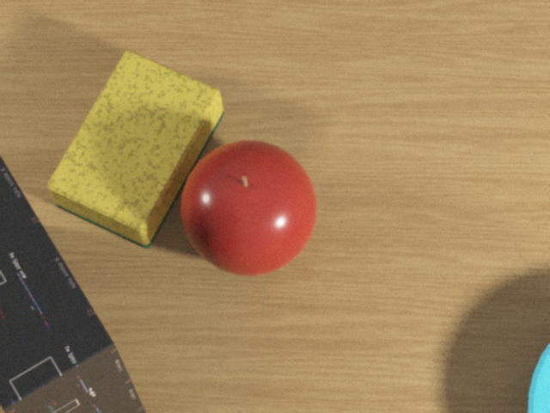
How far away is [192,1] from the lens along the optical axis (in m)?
1.124

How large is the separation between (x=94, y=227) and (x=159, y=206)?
53mm

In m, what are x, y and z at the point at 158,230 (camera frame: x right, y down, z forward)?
(-0.073, 0.015, 1.062)

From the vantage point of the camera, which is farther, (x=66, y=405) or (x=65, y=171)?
(x=65, y=171)

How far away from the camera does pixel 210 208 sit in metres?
0.995

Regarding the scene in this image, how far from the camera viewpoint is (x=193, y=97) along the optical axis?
1.060 meters

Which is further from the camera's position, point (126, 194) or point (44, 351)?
point (126, 194)

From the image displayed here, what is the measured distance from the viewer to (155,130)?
1053 mm

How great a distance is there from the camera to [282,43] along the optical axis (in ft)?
3.641

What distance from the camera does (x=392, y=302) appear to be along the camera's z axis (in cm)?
104.3

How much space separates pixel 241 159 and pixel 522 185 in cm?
18.8

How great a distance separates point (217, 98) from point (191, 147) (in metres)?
0.036

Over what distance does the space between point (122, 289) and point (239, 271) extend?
0.084 meters

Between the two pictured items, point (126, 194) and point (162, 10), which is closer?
point (126, 194)

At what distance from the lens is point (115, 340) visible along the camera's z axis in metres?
1.041

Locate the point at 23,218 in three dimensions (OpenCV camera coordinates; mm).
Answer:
(-113, 5, 757)

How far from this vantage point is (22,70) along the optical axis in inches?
43.72

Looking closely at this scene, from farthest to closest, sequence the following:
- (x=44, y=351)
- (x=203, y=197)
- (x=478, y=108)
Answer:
(x=478, y=108) → (x=203, y=197) → (x=44, y=351)

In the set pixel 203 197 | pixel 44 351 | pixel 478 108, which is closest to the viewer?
pixel 44 351

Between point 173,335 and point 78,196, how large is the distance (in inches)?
4.08

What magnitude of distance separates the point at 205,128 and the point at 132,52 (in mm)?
69

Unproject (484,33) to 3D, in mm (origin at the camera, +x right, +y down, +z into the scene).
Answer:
(137, -113, 1106)

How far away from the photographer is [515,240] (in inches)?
41.48
